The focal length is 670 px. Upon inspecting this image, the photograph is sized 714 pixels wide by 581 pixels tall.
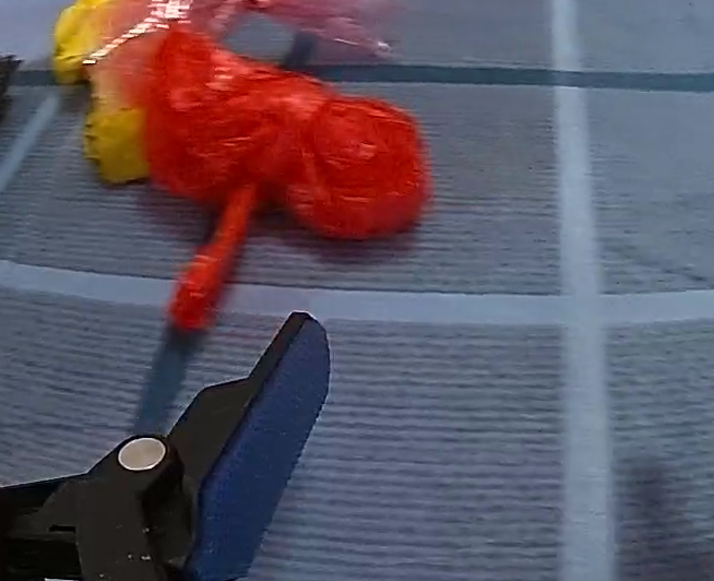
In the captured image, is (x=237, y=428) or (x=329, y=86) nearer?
(x=237, y=428)

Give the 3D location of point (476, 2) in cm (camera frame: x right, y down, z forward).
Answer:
(4.9, -12.4, 27.0)

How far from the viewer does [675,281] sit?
168 millimetres

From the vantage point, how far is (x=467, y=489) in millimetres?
146

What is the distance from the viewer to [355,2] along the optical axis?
0.24 m

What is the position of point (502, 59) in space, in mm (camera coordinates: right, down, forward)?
(55, -88, 243)

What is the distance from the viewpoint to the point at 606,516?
0.14m

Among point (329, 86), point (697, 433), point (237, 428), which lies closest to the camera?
point (237, 428)

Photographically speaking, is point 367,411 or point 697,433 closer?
point 697,433

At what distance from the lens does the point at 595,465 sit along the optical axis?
14.3 centimetres

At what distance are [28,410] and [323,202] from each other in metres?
0.10

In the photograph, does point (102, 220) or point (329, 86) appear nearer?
point (102, 220)

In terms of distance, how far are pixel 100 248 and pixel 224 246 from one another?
0.05 metres

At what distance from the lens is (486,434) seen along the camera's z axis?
15.4 cm

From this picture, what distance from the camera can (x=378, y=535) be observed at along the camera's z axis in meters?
0.14

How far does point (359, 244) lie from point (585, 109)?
94mm

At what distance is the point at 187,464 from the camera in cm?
8.5

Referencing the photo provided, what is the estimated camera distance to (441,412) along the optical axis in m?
0.16

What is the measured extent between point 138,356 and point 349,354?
0.195 ft

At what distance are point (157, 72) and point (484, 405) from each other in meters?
0.13

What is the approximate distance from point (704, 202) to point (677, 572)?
0.11m

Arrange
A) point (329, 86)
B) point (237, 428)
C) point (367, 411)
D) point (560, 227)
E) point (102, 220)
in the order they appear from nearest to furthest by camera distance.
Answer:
point (237, 428), point (367, 411), point (560, 227), point (102, 220), point (329, 86)

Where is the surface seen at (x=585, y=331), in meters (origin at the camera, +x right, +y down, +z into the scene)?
(0.057, 0.011, 0.165)
